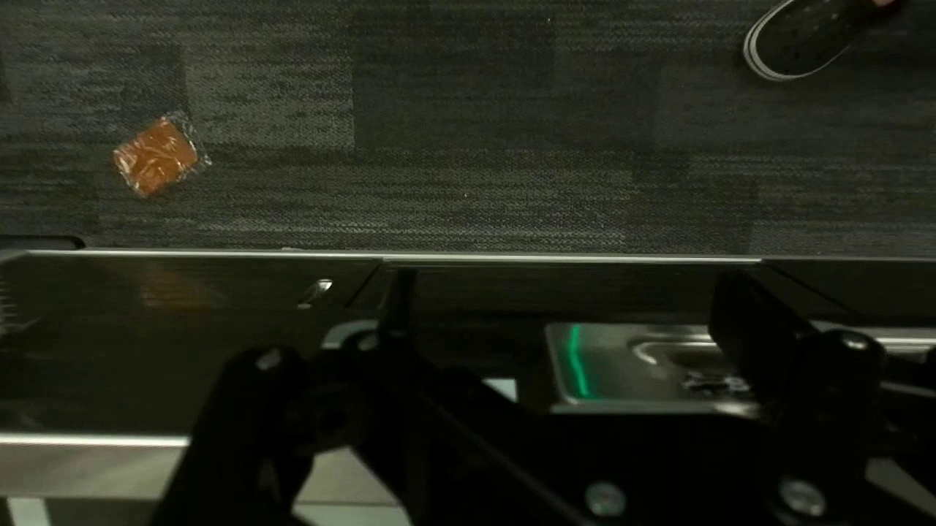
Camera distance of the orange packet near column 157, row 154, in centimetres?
Estimated at 99.2 cm.
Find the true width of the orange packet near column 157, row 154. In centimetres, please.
My estimate is 10.9 cm.
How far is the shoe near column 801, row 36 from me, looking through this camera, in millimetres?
Its depth is about 828 mm.
